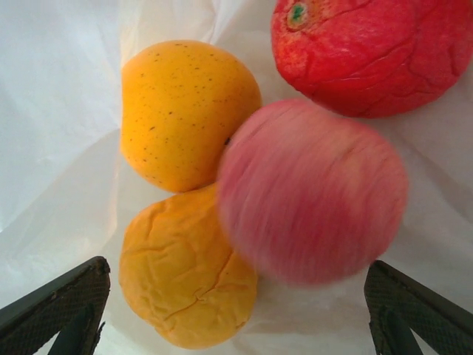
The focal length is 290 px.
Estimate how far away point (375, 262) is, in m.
0.089
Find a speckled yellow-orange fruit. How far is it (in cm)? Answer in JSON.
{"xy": [185, 111], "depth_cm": 11.9}
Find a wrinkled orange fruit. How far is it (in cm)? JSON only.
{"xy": [185, 288], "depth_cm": 11.0}
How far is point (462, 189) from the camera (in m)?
0.098
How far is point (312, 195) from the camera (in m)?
0.085
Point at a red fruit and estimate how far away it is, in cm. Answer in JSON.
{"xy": [362, 52], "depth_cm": 8.3}
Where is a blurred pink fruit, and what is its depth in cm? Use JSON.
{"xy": [310, 192], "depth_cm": 8.5}
